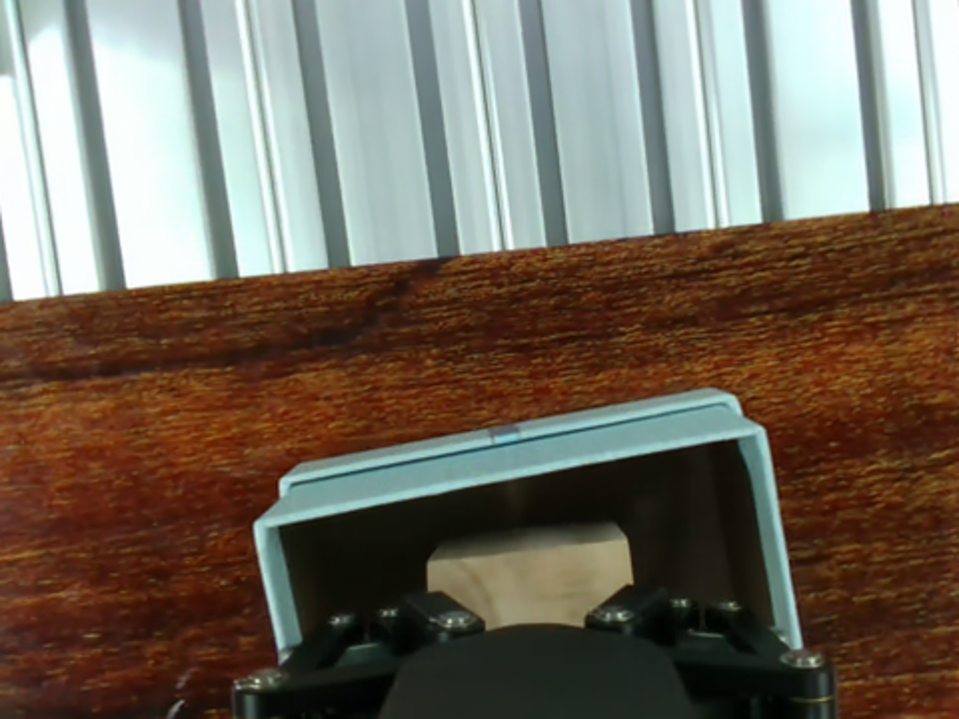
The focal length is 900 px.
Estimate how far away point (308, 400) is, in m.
0.332
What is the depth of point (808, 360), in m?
0.338
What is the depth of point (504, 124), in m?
0.331
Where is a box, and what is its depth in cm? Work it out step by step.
Pixel: (464, 478)
Endpoints: (256, 524), (780, 517)
Apparent size = sqrt((780 - 256)^2 + (524 - 517)^2) = 524 px
Actual size ≈ 15.0 cm
Distance from the camera = focal length * actual size / apparent size = 900 * 15.0 / 524 = 25.8 cm
